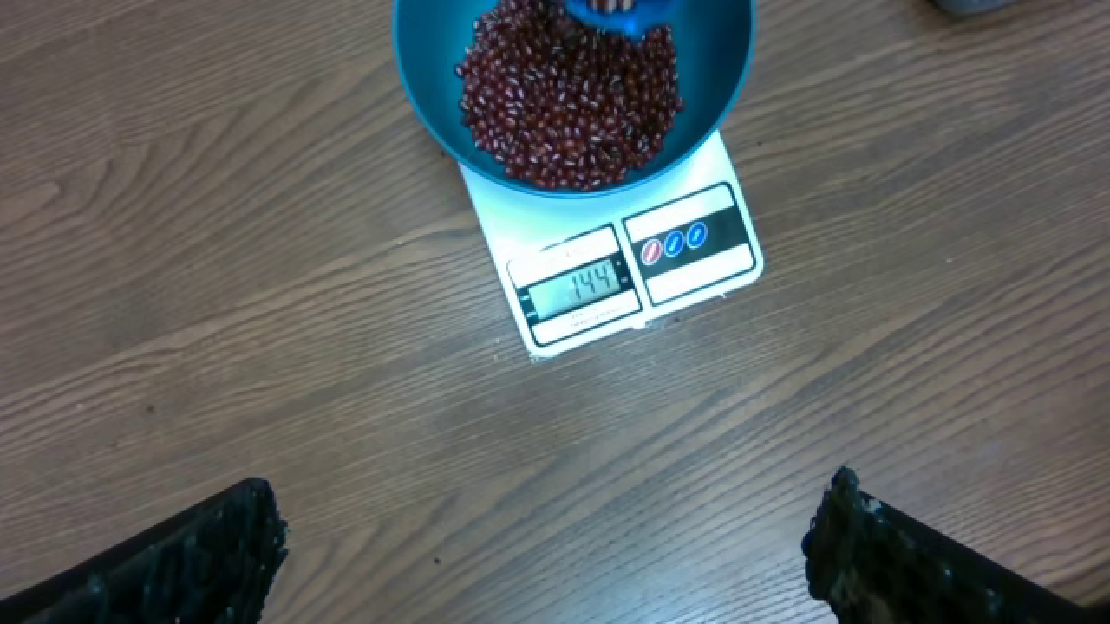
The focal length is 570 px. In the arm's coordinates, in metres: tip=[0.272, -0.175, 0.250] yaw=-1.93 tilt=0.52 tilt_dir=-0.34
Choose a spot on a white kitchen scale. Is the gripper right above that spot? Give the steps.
White kitchen scale: pixel (621, 257)
Where the gripper would land: (558, 396)
Gap right in the picture ≈ 0.037 m
Gap up in the picture ≈ 0.083 m
Picture right, in the arm's axes = (cos(yaw), sin(yaw)) = (cos(-1.93), sin(-1.93)) = (-0.352, -0.936)
Picture up, in the arm's axes = (-sin(yaw), cos(yaw)) = (0.936, -0.352)
Move = gap right × picture right + gap up × picture up = 0.037 × (-0.352, -0.936) + 0.083 × (0.936, -0.352) = (0.065, -0.064) m
Target = tip + move = (0.272, -0.175) + (0.065, -0.064) = (0.337, -0.239) m
Length of the move = √(0.065² + (-0.064)²) = 0.091 m
Lined up (within 0.02 m)? 0.091 ≥ 0.02, so no
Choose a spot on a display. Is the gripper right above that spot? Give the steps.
Display: pixel (587, 285)
Where the gripper would land: (558, 396)
Gap right in the picture ≈ 0.016 m
Gap up in the picture ≈ 0.067 m
Picture right, in the arm's axes = (cos(yaw), sin(yaw)) = (cos(-1.93), sin(-1.93)) = (-0.352, -0.936)
Picture up, in the arm's axes = (-sin(yaw), cos(yaw)) = (0.936, -0.352)
Move = gap right × picture right + gap up × picture up = 0.016 × (-0.352, -0.936) + 0.067 × (0.936, -0.352) = (0.057, -0.039) m
Target = tip + move = (0.272, -0.175) + (0.057, -0.039) = (0.329, -0.214) m
Length of the move = √(0.057² + (-0.039)²) = 0.069 m
Lined up (within 0.02 m)? 0.069 ≥ 0.02, so no
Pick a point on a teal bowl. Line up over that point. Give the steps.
Teal bowl: pixel (718, 37)
Where the gripper would land: (558, 396)
Gap right in the picture ≈ 0.081 m
Gap up in the picture ≈ 0.188 m
Picture right, in the arm's axes = (cos(yaw), sin(yaw)) = (cos(-1.93), sin(-1.93)) = (-0.352, -0.936)
Picture up, in the arm's axes = (-sin(yaw), cos(yaw)) = (0.936, -0.352)
Move = gap right × picture right + gap up × picture up = 0.081 × (-0.352, -0.936) + 0.188 × (0.936, -0.352) = (0.147, -0.142) m
Target = tip + move = (0.272, -0.175) + (0.147, -0.142) = (0.419, -0.317) m
Length of the move = √(0.147² + (-0.142)²) = 0.204 m
Lined up before the move (within 0.02 m)? 0.204 ≥ 0.02, so no
